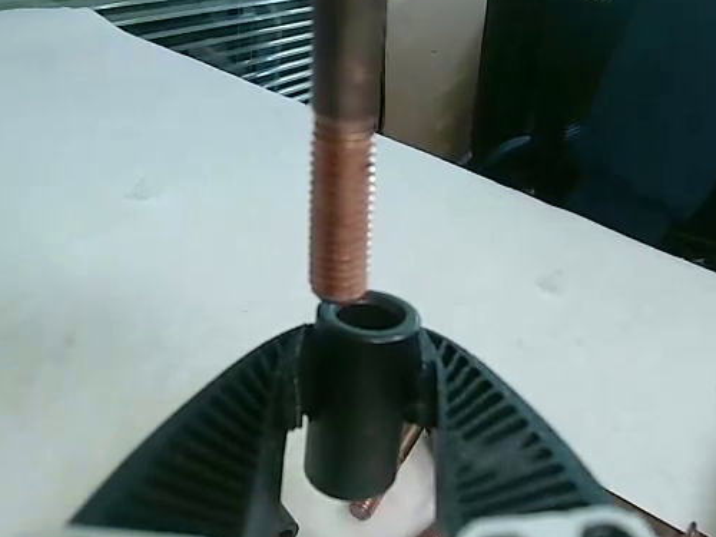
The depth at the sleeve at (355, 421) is 0.126m.
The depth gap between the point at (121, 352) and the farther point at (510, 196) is 0.192m.
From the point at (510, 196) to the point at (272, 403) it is 0.426m.
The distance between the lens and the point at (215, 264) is 0.383m.
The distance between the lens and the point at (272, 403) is 0.111m.
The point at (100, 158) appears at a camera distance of 0.474m.
